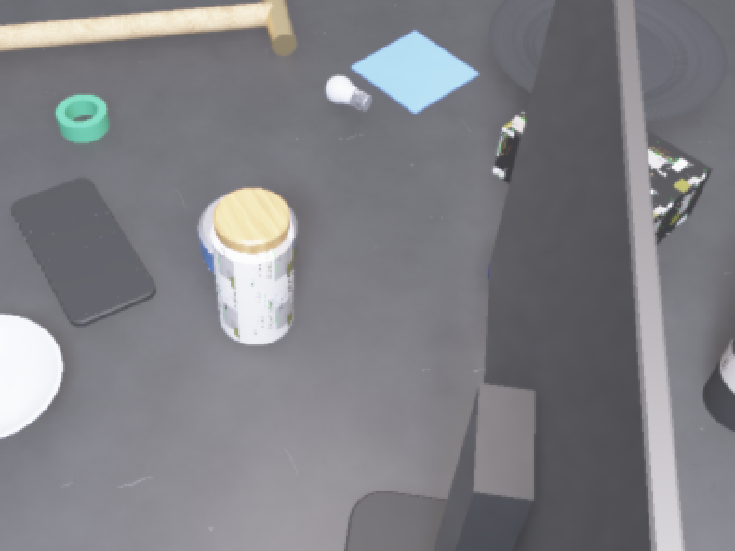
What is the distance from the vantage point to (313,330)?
31.41 inches

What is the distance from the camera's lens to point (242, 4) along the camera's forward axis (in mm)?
1043

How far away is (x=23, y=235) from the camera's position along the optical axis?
0.844m

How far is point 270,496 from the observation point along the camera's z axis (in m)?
0.698

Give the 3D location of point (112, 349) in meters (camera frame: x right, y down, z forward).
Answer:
(-0.208, 0.060, 0.773)

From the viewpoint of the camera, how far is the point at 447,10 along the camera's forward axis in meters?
1.095

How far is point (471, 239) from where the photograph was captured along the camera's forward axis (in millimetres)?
874

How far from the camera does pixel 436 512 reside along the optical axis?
687 millimetres

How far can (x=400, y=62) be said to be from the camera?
102.8 centimetres

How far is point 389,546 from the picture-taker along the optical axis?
0.668 m
